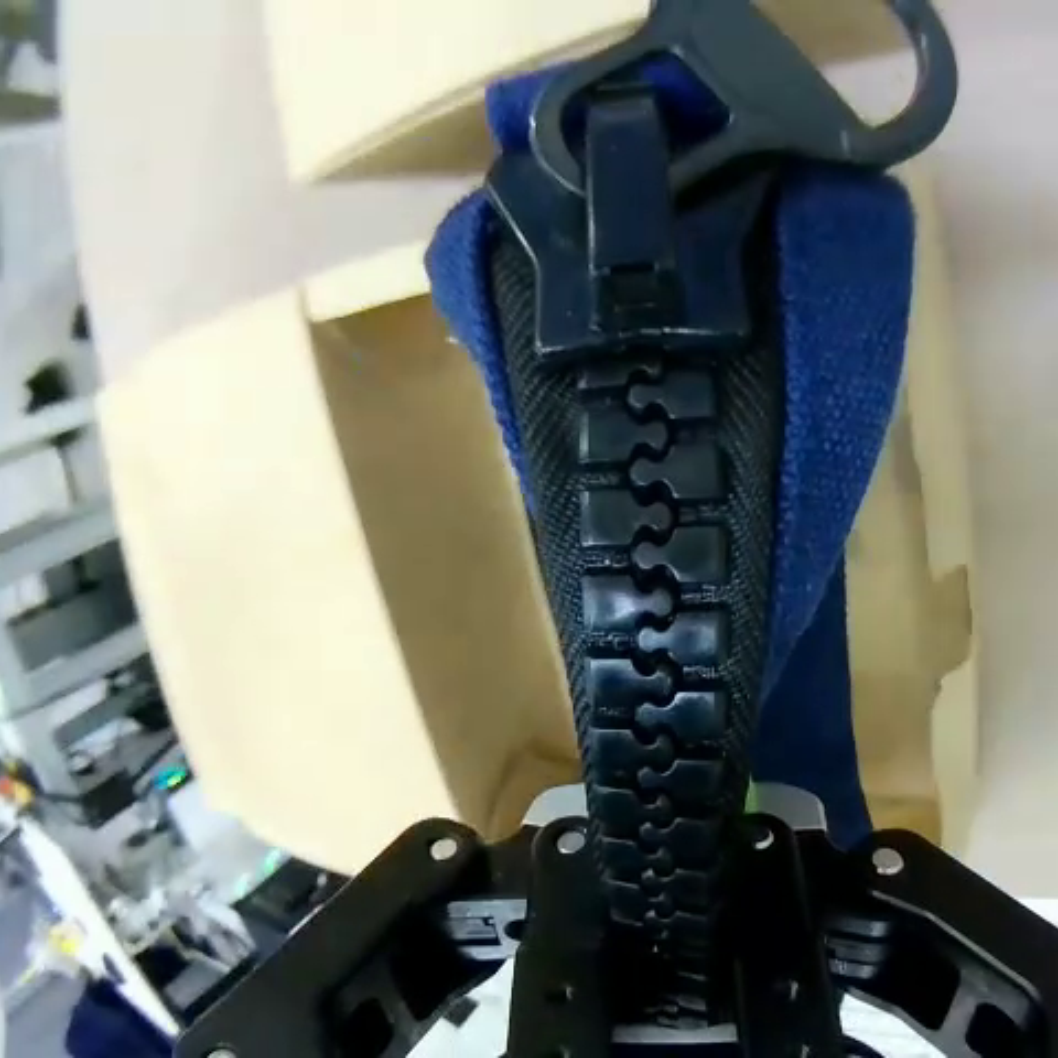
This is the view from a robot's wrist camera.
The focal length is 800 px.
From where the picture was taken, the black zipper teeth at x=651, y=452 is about 8 centimeters away.
